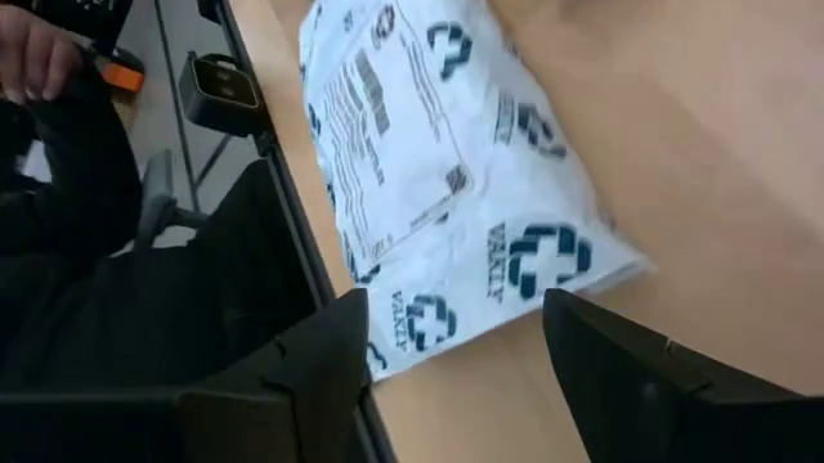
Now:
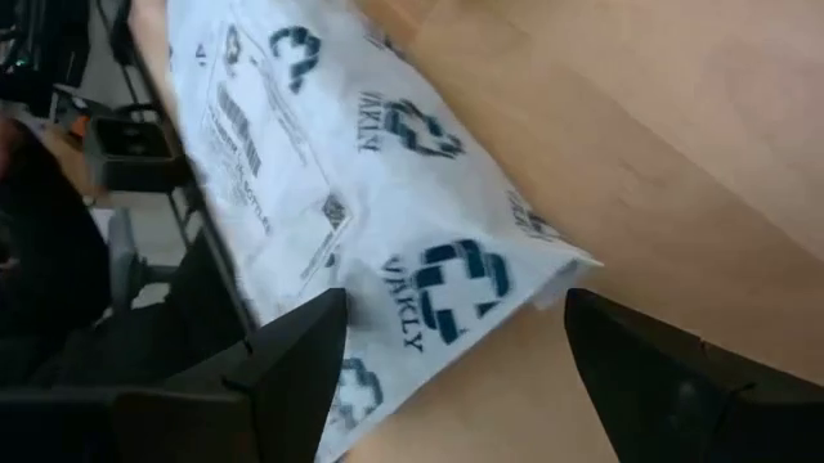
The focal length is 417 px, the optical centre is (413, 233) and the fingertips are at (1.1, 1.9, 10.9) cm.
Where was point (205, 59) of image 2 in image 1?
[350, 25]
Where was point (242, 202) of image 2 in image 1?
[359, 152]
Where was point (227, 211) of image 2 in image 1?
[337, 156]
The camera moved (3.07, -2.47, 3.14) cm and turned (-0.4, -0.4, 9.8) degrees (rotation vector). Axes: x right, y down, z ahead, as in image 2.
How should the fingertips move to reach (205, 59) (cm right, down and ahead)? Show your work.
Same point in image 1: (350, 25)
Lens distortion: small
With the camera's turn undone = (350, 25) rotated by (0.4, 0.4, -9.8) degrees = (318, 35)
Disparity in x = 318 - 205 = 113 px
Pixels from centre = 318 - 413 = -95 px
Depth = (focal length · move right - pixels from centre · move ahead) / disparity = (417 · 3.07 - (-95) · 3.14) / 113 = (1280.19 - (-298.3)) / 113 = 1578.49 / 113 = 14.0 cm
Right of the camera = (x - centre x) · depth / focal length = (205 - 413) · 14.0 / 417 = -7.0 cm
Down from the camera = (y - centre y) · depth / focal length = (59 - 233) · 14.0 / 417 = -5.8 cm
Offset = (right, down, depth) - fingertips = (-7.0, -5.8, 14.0) - (1.1, 1.9, 10.9) = (-8.1, -7.7, 3.1) cm
Between the fingers? no
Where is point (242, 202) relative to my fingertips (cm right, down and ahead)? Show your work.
Same point in image 1: (359, 152)
Lens distortion: small
With the camera's turn undone = (359, 152) rotated by (0.4, 0.4, -9.8) degrees = (349, 159)
Disparity in x = 349 - 242 = 107 px
Pixels from centre = 349 - 413 = -64 px
Depth = (focal length · move right - pixels from centre · move ahead) / disparity = (417 · 3.07 - (-64) · 3.14) / 107 = (1280.19 - (-200.96)) / 107 = 1481.15 / 107 = 13.8 cm
Right of the camera = (x - centre x) · depth / focal length = (242 - 413) · 13.8 / 417 = -5.7 cm
Down from the camera = (y - centre y) · depth / focal length = (202 - 233) · 13.8 / 417 = -1.0 cm
Offset = (right, down, depth) - fingertips = (-5.7, -1.0, 13.8) - (1.1, 1.9, 10.9) = (-6.8, -2.9, 2.9) cm
Between the fingers? no
